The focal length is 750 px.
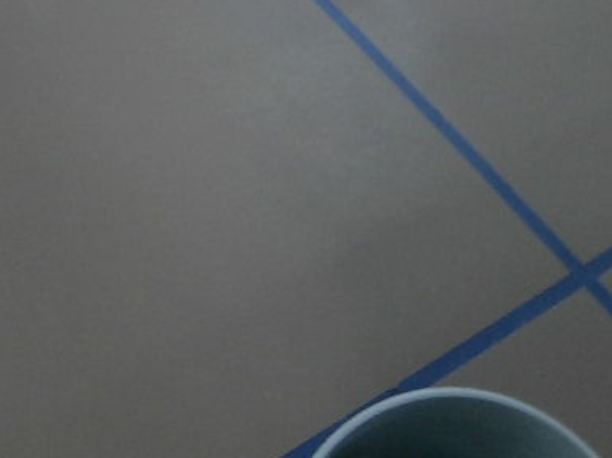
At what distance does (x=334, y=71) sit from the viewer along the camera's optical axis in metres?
0.518

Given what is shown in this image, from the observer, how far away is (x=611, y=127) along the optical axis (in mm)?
512

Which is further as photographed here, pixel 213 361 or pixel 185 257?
pixel 185 257

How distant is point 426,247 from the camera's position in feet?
1.482

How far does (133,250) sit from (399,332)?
15.8 cm

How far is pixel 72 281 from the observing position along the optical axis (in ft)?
1.370

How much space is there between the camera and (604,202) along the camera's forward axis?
48.0 cm

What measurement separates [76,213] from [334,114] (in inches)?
7.13

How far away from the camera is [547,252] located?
0.457m

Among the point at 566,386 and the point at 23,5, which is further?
the point at 23,5

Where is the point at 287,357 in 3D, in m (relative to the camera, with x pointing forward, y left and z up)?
(0.407, 0.010, -0.069)

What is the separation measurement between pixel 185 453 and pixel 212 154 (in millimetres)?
186

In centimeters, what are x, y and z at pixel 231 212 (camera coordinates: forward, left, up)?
(45.2, 4.5, 1.0)

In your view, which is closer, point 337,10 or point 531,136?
point 531,136

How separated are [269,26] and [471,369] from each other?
0.912 feet

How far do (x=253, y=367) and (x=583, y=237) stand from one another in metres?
0.214

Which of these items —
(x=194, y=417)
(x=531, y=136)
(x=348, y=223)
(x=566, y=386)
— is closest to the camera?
(x=194, y=417)

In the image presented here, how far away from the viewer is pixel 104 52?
51.1 centimetres

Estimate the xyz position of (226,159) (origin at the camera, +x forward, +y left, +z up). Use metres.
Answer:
(0.472, 0.051, 0.044)

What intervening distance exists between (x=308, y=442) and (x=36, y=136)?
0.839ft

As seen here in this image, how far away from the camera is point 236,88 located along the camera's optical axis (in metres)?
0.503

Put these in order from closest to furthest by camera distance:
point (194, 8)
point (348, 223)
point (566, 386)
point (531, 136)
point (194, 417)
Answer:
point (194, 417)
point (566, 386)
point (348, 223)
point (531, 136)
point (194, 8)

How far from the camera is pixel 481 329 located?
16.84 inches
